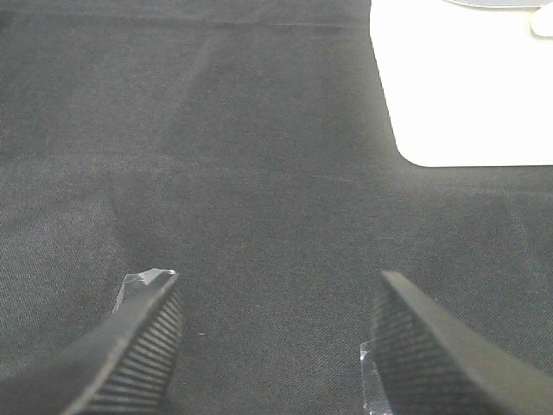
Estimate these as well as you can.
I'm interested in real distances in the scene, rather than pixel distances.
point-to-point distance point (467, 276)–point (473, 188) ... 10.8 centimetres
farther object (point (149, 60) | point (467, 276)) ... point (149, 60)
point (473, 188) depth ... 45.9 centimetres
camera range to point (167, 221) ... 44.5 centimetres
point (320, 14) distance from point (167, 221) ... 45.0 centimetres
